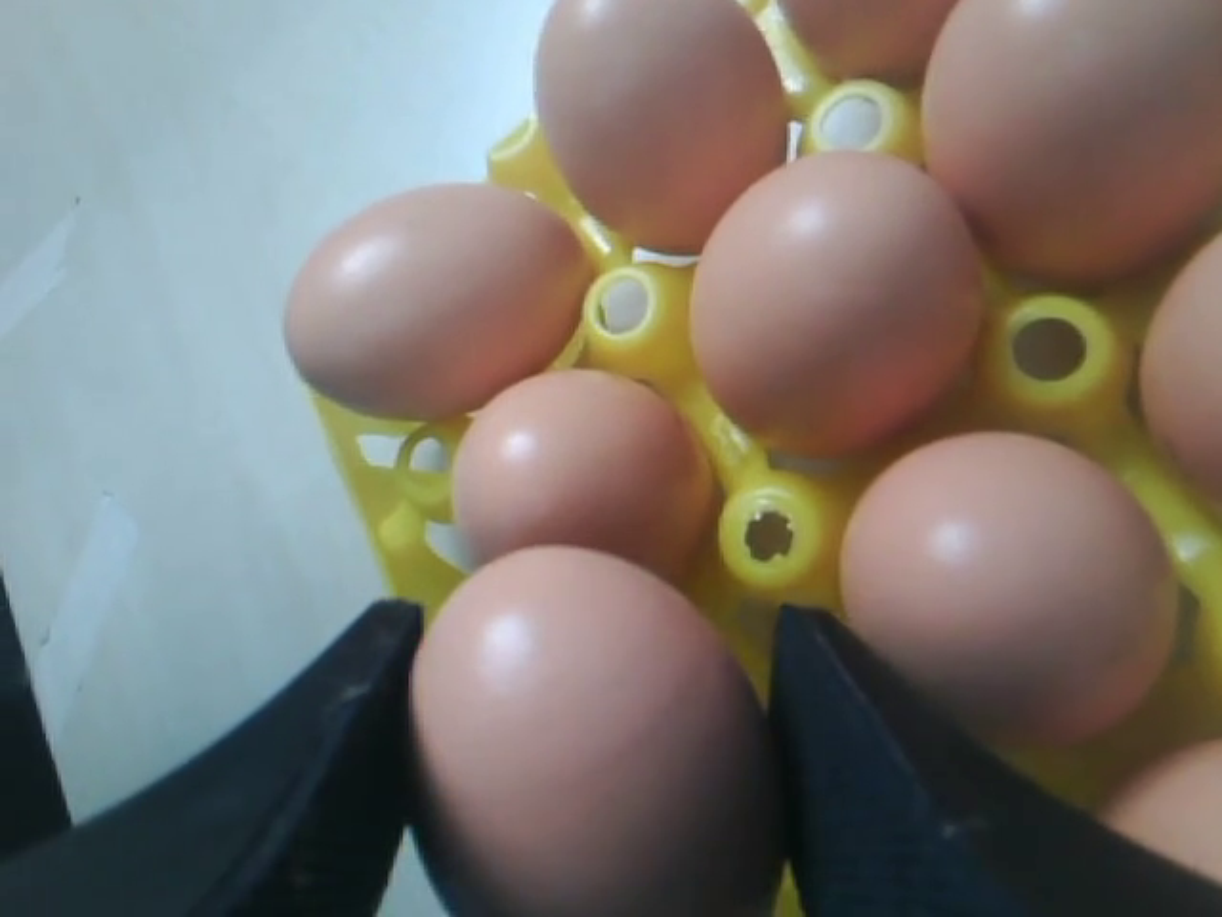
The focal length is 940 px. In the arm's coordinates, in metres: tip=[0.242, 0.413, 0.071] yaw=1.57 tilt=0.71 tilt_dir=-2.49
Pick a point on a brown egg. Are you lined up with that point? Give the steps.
Brown egg: at (590, 744)
Where the gripper would land if lowered vertically: (604, 668)
Gap right in the picture ~ 0.012 m
Gap up in the picture ~ -0.005 m
Picture right, in the arm's axes = (cos(yaw), sin(yaw)) = (cos(1.57), sin(1.57)) = (0.001, 1.000)
Picture up, in the arm's axes = (-sin(yaw), cos(yaw)) = (-1.000, 0.001)
Move = gap right * picture right + gap up * picture up = 0.012 * (0.001, 1.000) + (-0.005) * (-1.000, 0.001) = (0.005, 0.012) m
New position = tip + move = (0.242, 0.413) + (0.005, 0.012) = (0.247, 0.425) m
Distance to move = sqrt(0.005**2 + 0.012**2) = 0.013 m
Lined up (within 0.02 m)? 0.013 < 0.02, so yes
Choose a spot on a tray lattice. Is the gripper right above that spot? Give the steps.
Tray lattice: at (774, 533)
Where the gripper would land if lowered vertically: (604, 668)
Gap right in the picture ~ 0.013 m
Gap up in the picture ~ 0.019 m
Picture right, in the arm's axes = (cos(yaw), sin(yaw)) = (cos(1.57), sin(1.57)) = (0.001, 1.000)
Picture up, in the arm's axes = (-sin(yaw), cos(yaw)) = (-1.000, 0.001)
Move = gap right * picture right + gap up * picture up = 0.013 * (0.001, 1.000) + 0.019 * (-1.000, 0.001) = (-0.019, 0.013) m
New position = tip + move = (0.242, 0.413) + (-0.019, 0.013) = (0.223, 0.426) m
Distance to move = sqrt((-0.019)**2 + 0.013**2) = 0.023 m
Lined up (within 0.02 m)? 0.023 >= 0.02, so no
